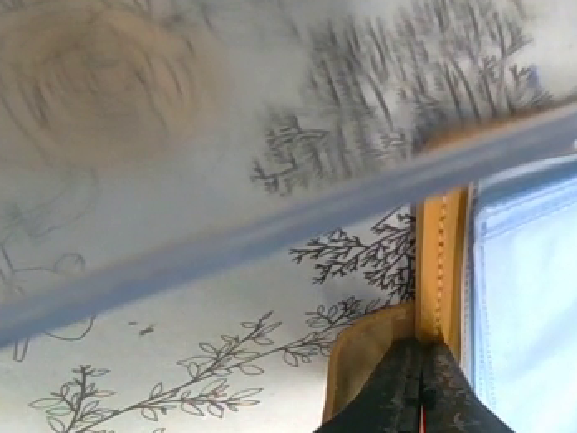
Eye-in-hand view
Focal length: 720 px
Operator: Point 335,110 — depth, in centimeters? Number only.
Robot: 10.7
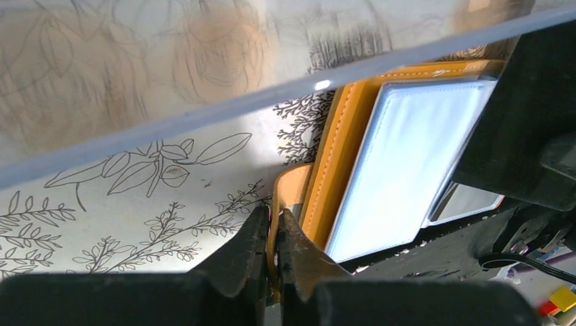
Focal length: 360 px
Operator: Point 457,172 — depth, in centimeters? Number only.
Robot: 17.1
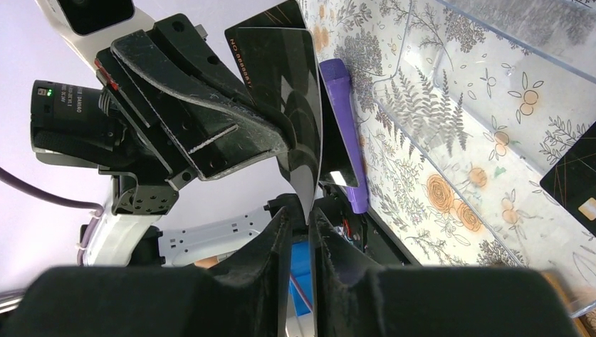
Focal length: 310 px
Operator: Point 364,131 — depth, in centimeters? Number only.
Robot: 44.4
